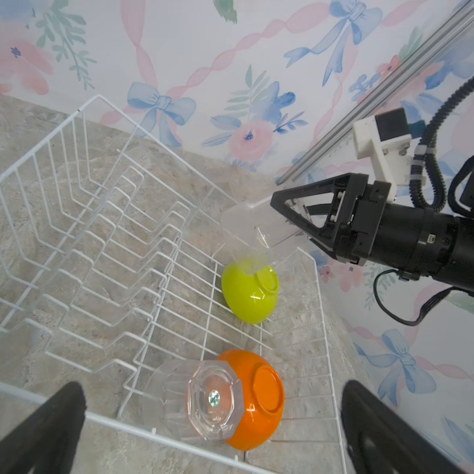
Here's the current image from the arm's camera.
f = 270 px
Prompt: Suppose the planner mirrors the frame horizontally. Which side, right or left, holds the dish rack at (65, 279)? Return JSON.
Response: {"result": "right"}

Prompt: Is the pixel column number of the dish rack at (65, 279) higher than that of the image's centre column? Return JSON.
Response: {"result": "no"}

